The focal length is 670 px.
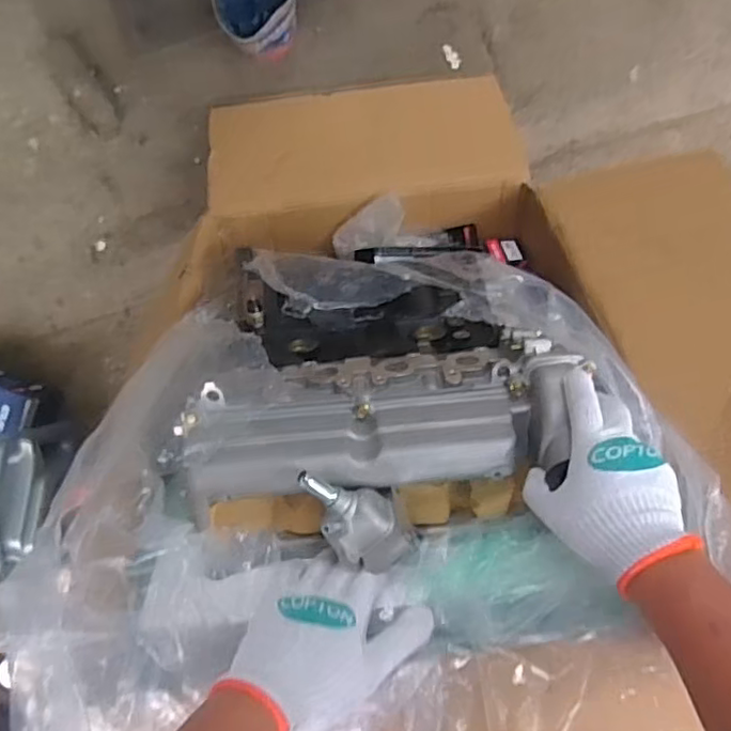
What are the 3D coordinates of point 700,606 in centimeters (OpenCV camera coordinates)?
(22.3, 16.1, 43.1)

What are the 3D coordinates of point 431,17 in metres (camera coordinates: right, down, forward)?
(0.111, -0.575, 1.142)

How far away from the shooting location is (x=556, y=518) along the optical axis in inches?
20.74

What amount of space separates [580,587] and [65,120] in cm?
106.6

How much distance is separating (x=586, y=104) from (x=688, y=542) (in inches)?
36.00

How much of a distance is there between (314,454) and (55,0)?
96.2 cm

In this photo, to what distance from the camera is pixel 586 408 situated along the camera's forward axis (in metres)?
0.537

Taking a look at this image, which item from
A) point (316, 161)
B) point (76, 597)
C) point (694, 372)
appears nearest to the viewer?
point (76, 597)

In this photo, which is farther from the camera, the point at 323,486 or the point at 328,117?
the point at 328,117

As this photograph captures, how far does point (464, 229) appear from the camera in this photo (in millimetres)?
1061

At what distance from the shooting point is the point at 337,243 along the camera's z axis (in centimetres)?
103.2

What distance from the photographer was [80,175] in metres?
1.124

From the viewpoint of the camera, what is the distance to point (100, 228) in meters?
1.129

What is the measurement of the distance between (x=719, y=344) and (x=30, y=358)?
110.0 centimetres

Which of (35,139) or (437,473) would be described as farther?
(35,139)

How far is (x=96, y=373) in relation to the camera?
120.0 centimetres

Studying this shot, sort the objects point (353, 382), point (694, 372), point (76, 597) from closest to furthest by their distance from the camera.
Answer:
point (76, 597) → point (353, 382) → point (694, 372)

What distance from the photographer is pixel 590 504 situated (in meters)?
0.499

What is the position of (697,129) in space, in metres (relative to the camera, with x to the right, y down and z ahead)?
(0.582, -0.409, 1.184)

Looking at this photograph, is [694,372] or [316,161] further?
[316,161]

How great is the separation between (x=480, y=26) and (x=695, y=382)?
2.236 feet

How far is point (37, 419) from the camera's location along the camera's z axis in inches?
46.56

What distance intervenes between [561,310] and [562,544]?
30.2 centimetres
